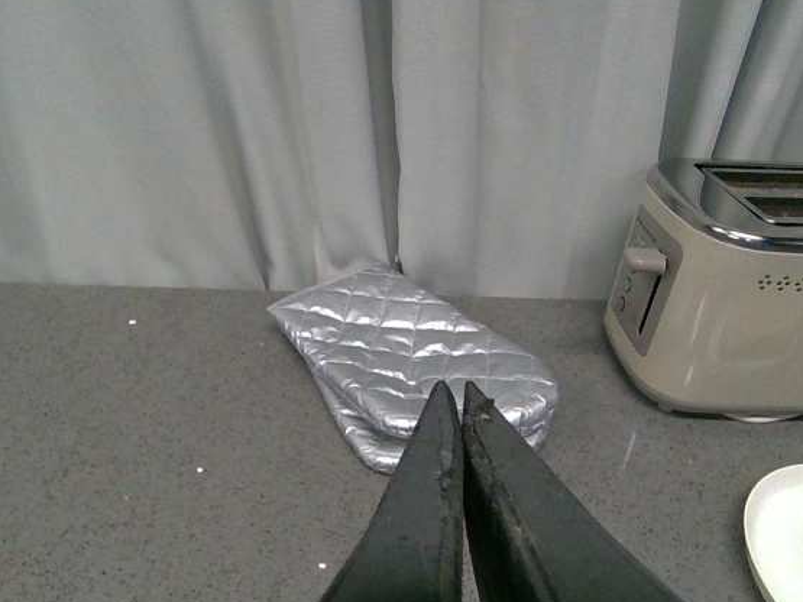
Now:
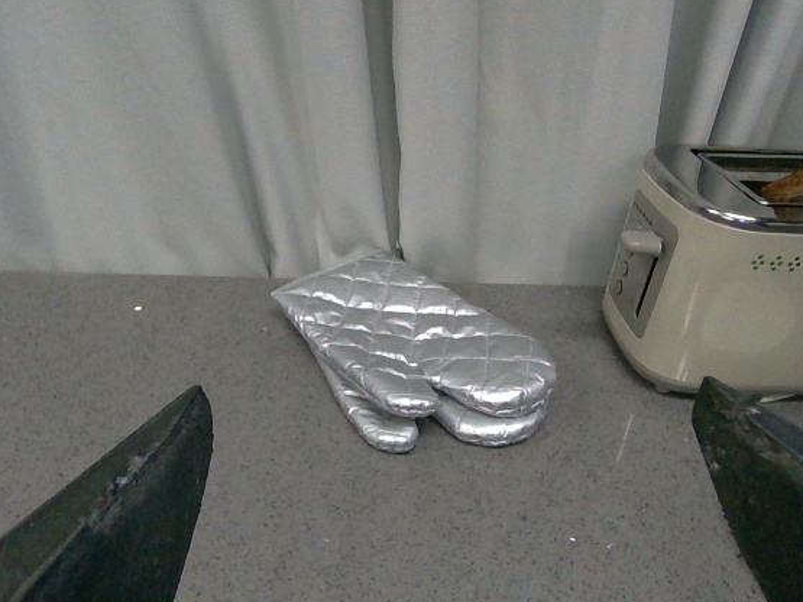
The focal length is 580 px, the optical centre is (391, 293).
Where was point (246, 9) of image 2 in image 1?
[243, 19]
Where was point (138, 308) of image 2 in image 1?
[132, 322]
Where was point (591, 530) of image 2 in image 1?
hidden
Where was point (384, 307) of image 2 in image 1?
[382, 322]
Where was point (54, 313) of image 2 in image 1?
[46, 326]
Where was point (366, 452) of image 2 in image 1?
[363, 473]
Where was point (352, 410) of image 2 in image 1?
[349, 430]
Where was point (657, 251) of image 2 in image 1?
[661, 268]
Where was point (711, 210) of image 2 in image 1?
[716, 228]
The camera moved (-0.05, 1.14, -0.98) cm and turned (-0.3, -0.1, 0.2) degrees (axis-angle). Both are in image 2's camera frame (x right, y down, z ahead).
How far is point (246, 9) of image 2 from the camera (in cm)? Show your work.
Match in image 1: (243, 19)
Lens distortion: small
With the camera's turn undone = (243, 19) rotated by (0.3, 0.1, -0.2) degrees = (243, 16)
Parallax in y = 16 - 9 = 7 px, too small to triangulate
Depth by eye ~ 52.8 cm
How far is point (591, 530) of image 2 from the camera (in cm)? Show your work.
Match in image 1: hidden, so can't triangulate
Depth by eye ~ 39.9 cm
